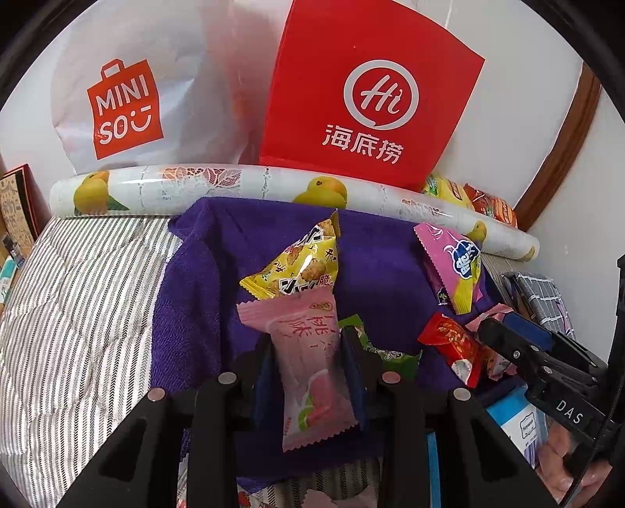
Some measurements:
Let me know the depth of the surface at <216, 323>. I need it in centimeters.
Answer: 14.7
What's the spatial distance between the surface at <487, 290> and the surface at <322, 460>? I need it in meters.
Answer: 0.278
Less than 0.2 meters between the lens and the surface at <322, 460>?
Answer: yep
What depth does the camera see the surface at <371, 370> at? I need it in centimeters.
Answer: 8.0
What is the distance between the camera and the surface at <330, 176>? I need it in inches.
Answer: 8.9
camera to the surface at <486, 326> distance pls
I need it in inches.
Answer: 5.2
